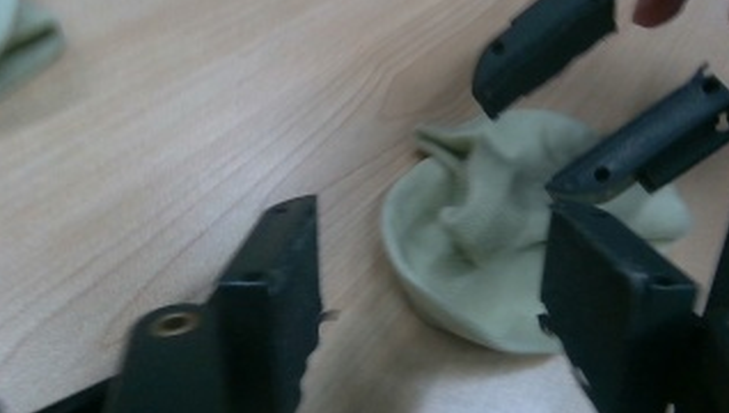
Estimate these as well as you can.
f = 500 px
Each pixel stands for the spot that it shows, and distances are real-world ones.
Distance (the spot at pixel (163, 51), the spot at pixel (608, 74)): 194 millimeters
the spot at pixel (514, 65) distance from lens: 123 millimeters
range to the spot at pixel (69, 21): 165 millimeters
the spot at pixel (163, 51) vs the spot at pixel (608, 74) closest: The spot at pixel (163, 51)
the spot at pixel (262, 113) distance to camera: 164 millimeters
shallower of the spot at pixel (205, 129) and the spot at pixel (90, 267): The spot at pixel (90, 267)
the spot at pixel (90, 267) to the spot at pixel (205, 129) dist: 53 millimeters
